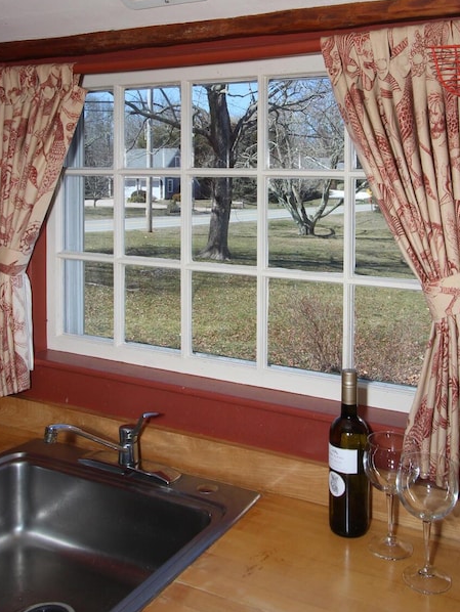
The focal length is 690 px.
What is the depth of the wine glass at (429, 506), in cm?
133.2
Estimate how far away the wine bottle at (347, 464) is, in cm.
146.6
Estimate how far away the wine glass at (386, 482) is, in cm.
139.8
